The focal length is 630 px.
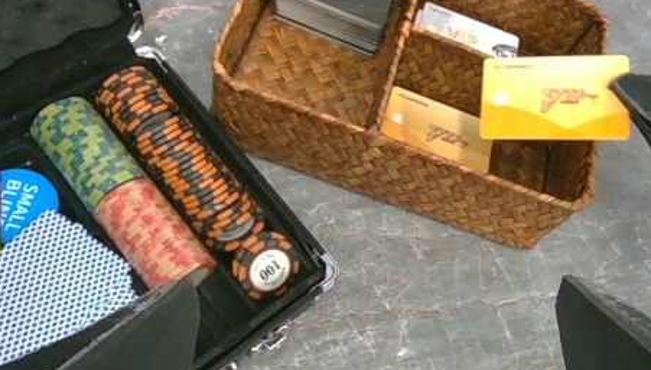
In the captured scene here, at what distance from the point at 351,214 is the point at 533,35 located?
0.744ft

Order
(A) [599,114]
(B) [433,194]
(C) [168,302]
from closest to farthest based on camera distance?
(C) [168,302] < (A) [599,114] < (B) [433,194]

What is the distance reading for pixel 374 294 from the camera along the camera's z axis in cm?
42.3

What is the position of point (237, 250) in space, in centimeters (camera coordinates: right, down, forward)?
(-5.2, 4.0, 38.3)

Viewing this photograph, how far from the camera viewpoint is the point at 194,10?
19.52 inches

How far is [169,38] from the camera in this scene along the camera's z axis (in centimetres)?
48.1

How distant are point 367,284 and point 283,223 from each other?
7.4 cm

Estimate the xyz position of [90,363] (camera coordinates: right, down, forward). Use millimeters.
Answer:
(-35, 27, 97)

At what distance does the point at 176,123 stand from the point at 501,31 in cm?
28.2

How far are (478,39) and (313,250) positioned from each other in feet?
0.783

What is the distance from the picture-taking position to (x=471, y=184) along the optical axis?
0.399 metres

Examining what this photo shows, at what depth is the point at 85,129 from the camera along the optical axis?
38.8 cm

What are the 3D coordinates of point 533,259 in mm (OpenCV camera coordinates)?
(157, 56, 457)

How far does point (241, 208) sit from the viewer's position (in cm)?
39.1

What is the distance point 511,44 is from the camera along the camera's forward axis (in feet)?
1.695

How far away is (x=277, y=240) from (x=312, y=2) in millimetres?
189

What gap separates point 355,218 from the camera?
0.445 meters

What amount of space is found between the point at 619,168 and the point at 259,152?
0.305 m

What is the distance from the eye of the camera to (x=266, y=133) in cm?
41.8

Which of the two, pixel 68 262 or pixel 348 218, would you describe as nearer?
pixel 68 262

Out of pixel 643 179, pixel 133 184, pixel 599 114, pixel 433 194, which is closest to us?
pixel 599 114

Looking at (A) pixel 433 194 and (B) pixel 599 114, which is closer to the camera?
(B) pixel 599 114
